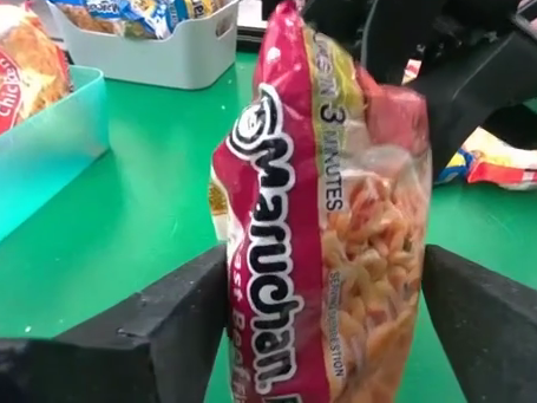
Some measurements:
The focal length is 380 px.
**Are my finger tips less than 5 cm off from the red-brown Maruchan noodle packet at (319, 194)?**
yes

